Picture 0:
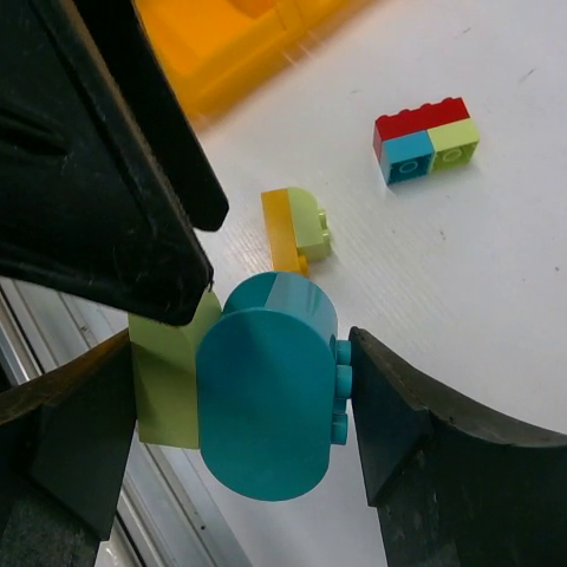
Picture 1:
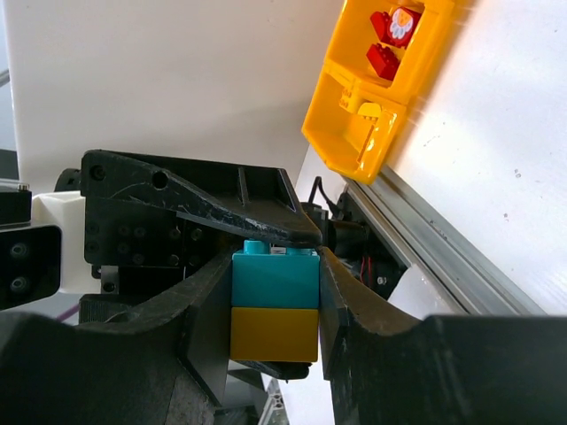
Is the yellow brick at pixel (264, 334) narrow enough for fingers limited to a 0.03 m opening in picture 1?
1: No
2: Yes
2: Yes
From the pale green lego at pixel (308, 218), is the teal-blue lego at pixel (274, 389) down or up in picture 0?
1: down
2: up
1: down
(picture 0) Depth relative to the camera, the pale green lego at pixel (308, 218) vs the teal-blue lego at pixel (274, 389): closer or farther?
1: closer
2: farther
2: farther
